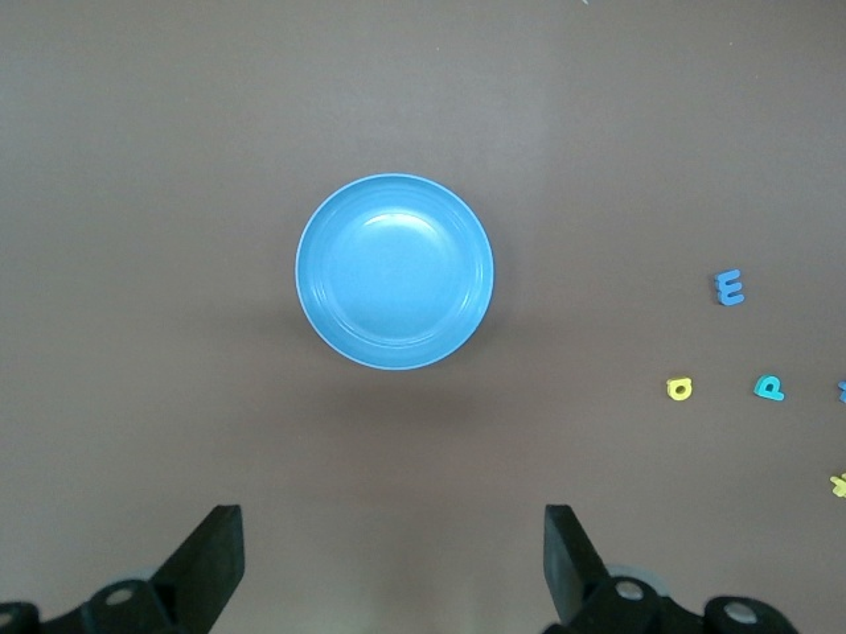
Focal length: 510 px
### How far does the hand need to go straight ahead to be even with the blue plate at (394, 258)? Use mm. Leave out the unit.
370

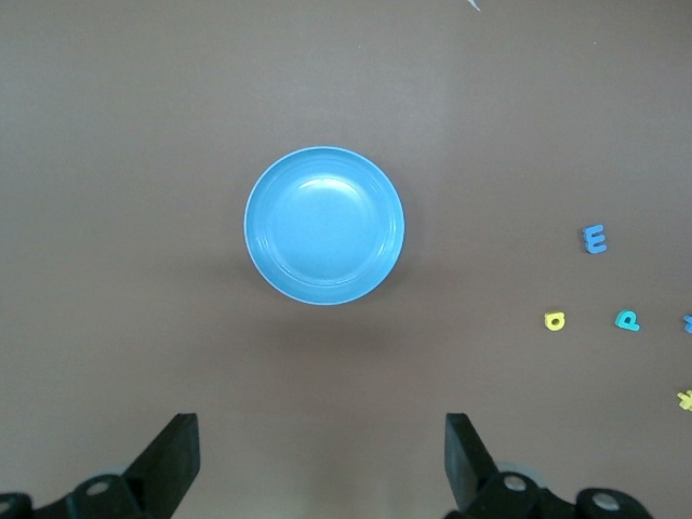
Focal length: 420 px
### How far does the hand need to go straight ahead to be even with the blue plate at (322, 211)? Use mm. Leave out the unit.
376

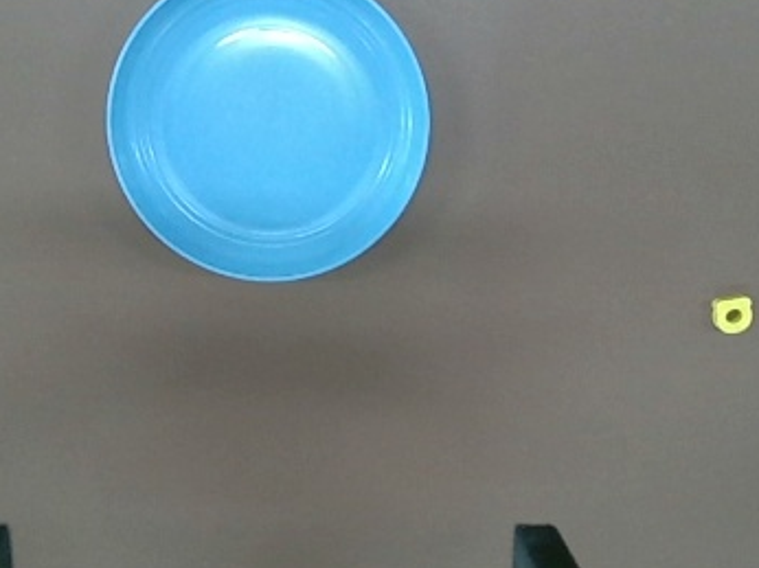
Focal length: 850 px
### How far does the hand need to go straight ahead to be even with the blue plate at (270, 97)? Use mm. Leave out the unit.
381

